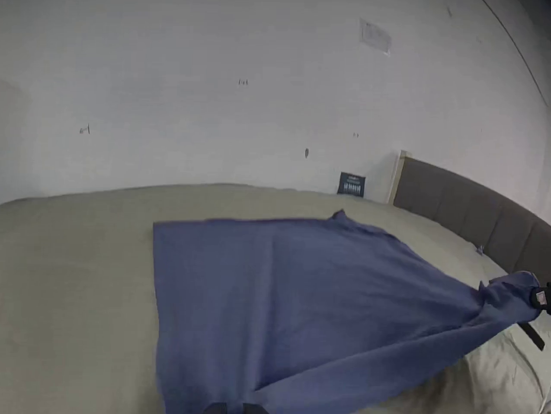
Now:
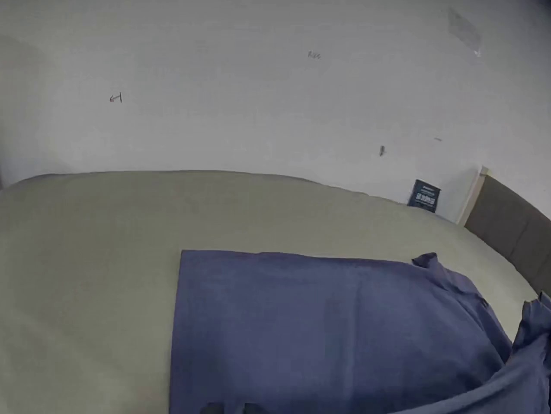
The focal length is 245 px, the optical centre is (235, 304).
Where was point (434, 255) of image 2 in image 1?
[341, 211]
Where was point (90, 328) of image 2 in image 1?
[95, 263]
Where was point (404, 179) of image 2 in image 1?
[330, 173]
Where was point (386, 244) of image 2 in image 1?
[308, 214]
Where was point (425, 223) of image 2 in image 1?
[349, 203]
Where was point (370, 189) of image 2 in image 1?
[300, 186]
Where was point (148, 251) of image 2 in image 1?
[128, 228]
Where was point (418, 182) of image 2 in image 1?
[343, 174]
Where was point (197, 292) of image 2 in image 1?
[167, 240]
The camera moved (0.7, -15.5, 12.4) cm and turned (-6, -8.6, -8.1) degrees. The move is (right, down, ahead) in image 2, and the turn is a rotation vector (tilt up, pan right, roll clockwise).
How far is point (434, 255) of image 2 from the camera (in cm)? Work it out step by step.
Match in image 1: (341, 211)
Lens distortion: too large to triangulate
Estimated depth ≈ 37.6 cm
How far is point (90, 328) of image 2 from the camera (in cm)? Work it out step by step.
Match in image 1: (95, 263)
Lens distortion: too large to triangulate
Estimated depth ≈ 24.3 cm
